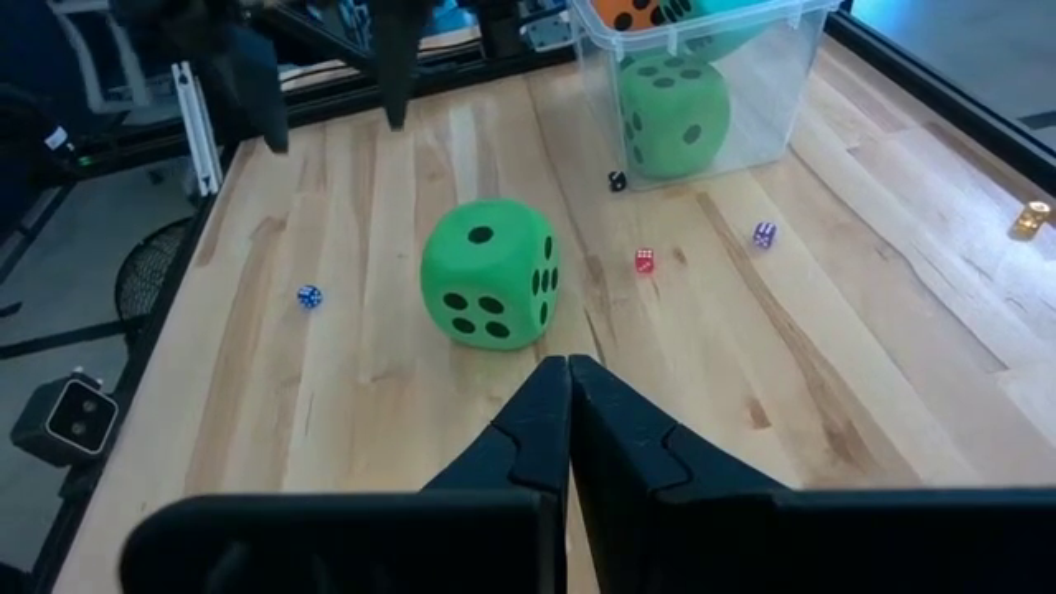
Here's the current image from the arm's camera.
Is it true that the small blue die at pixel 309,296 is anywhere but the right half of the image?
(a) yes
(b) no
a
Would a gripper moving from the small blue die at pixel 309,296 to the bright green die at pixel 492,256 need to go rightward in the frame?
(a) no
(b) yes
b
